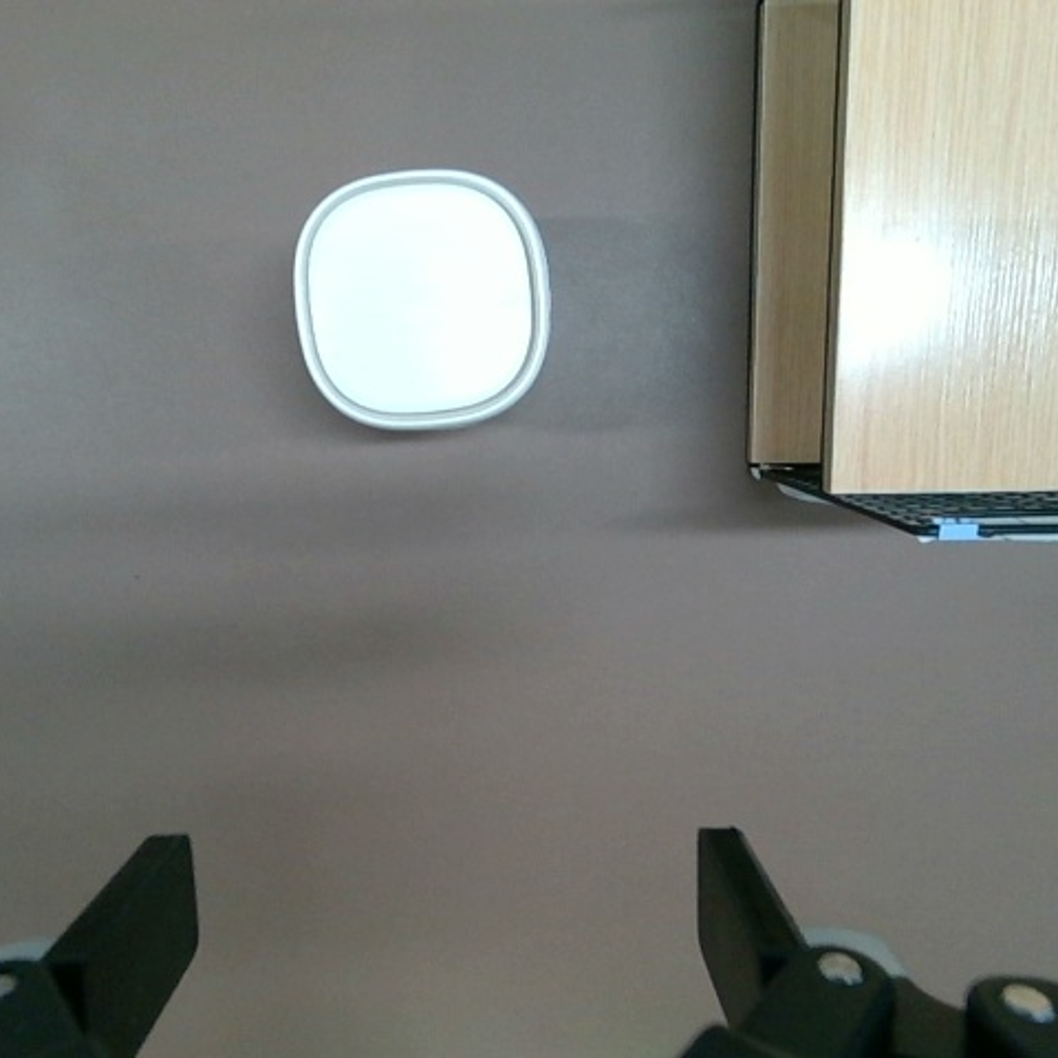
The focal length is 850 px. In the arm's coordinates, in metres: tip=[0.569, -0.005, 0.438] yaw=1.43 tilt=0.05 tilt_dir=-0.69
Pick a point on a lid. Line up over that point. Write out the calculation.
Lid: at (422, 265)
Where the gripper would land: (512, 500)
Gap right in the picture ≈ -0.040 m
Gap up in the picture ≈ 0.141 m
Picture right, in the arm's axes = (cos(yaw), sin(yaw)) = (cos(1.43), sin(1.43)) = (0.140, 0.990)
Picture up, in the arm's axes = (-sin(yaw), cos(yaw)) = (-0.990, 0.140)
Move = gap right × picture right + gap up × picture up = -0.040 × (0.140, 0.990) + 0.141 × (-0.990, 0.140) = (-0.145, -0.020) m
New position = tip + move = (0.569, -0.005) + (-0.145, -0.020) = (0.424, -0.025) m
Distance to move = √((-0.145)² + (-0.020)²) = 0.146 m
Lined up before moving (within 0.02 m)? 0.146 ≥ 0.02, so no
